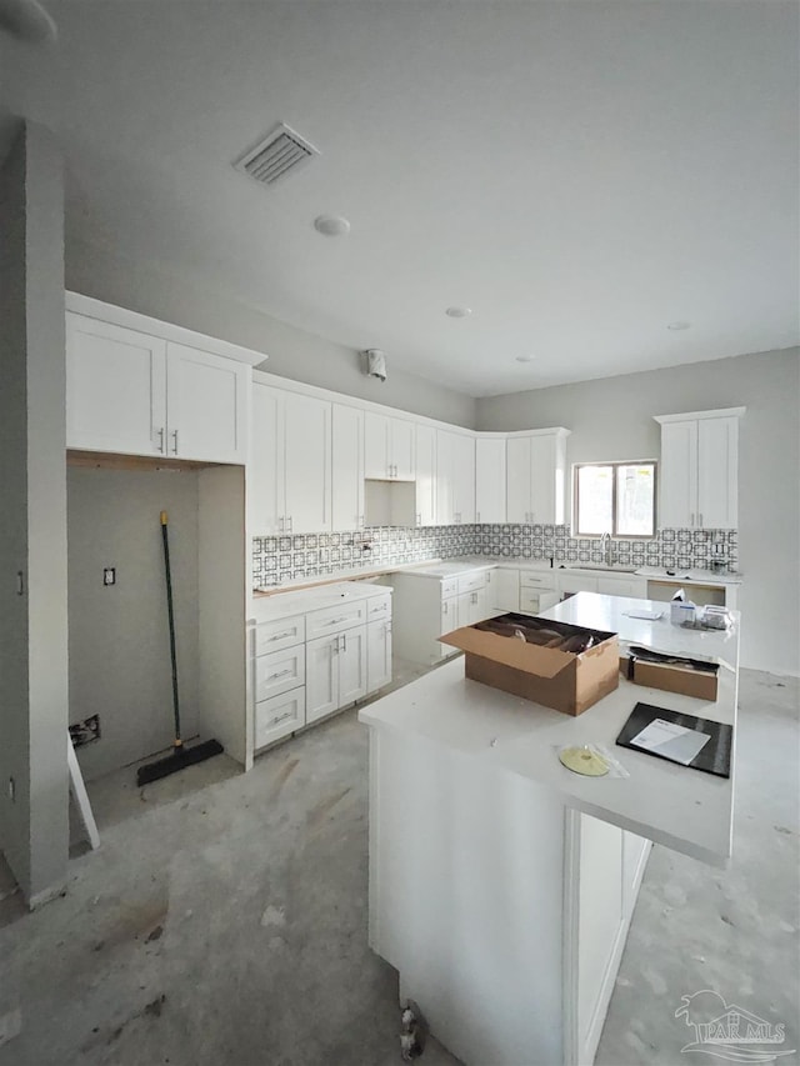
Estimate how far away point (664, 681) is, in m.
1.53
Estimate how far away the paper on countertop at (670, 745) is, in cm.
120.2
